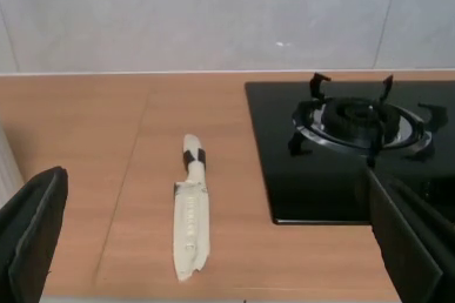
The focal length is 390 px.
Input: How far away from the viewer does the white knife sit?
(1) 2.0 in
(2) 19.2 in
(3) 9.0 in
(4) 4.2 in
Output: (2) 19.2 in
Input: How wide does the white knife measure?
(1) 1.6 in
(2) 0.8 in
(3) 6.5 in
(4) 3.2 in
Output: (1) 1.6 in
